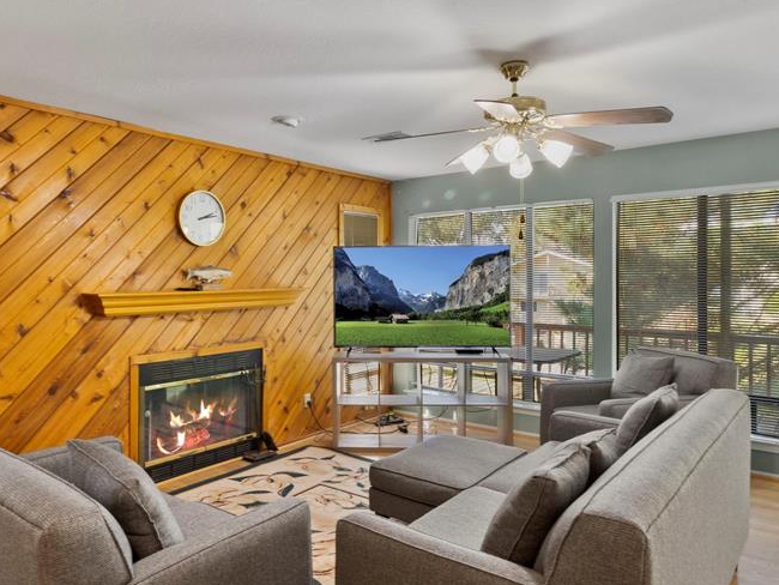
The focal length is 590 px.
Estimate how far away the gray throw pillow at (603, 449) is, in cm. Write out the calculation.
Edge pixels: (592, 473), (625, 447)
Actual span ≈ 13.8 cm
Span in the image = √((625 - 592)² + (473 - 447)²) = 42 px
Distance = focal length × actual span / span in the image = 590 × 13.8 / 42 = 193.9 cm
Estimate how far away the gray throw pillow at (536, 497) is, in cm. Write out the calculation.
Edge pixels: (580, 442), (499, 558)
Actual span ≈ 39.5 cm
Span in the image = √((580 - 499)² + (558 - 442)²) = 141 px
Distance = focal length × actual span / span in the image = 590 × 39.5 / 141 = 165.3 cm
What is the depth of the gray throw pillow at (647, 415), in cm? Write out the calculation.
Edge pixels: (614, 439), (677, 390)
Actual span ≈ 31.3 cm
Span in the image = √((677 - 614)² + (439 - 390)²) = 80 px
Distance = focal length × actual span / span in the image = 590 × 31.3 / 80 = 230.8 cm
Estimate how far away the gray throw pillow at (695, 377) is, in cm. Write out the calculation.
Edge pixels: (675, 373), (716, 373)
Actual span ≈ 26.6 cm
Span in the image = 716 - 675 = 41 px
Distance = focal length × actual span / span in the image = 590 × 26.6 / 41 = 382.8 cm
